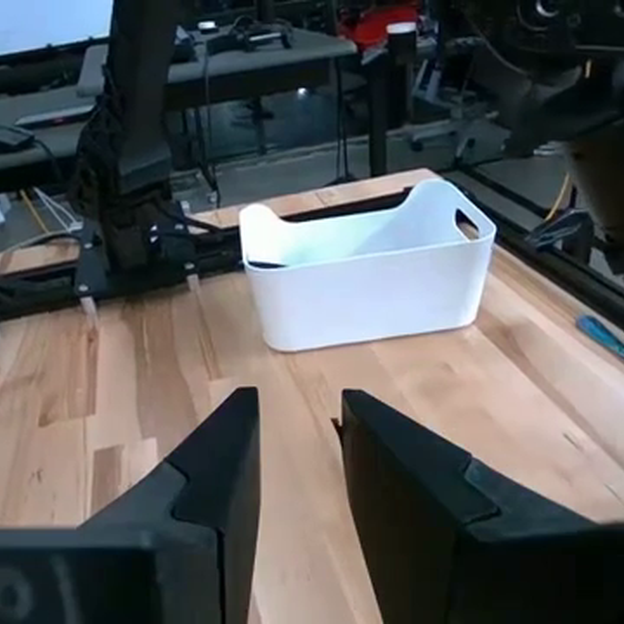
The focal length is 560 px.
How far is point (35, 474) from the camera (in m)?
0.38
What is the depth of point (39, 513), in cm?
35.1
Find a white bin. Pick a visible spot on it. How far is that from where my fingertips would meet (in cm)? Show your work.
Where the fingertips would meet: pixel (308, 406), depth ≈ 10.9 cm
White bin: pixel (378, 278), depth ≈ 42.4 cm
Ahead = object depth - fingertip depth = 42.4 - 10.9 = 31.5 cm
Right of the fingertips ≈ 8.4 cm
Down from the fingertips ≈ -4.3 cm
Straight-line distance = sqrt(ahead^2 + right^2 + down^2) = sqrt(31.5^2 + 8.4^2 + (-4.3)^2) = 32.9 cm
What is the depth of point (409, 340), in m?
0.46
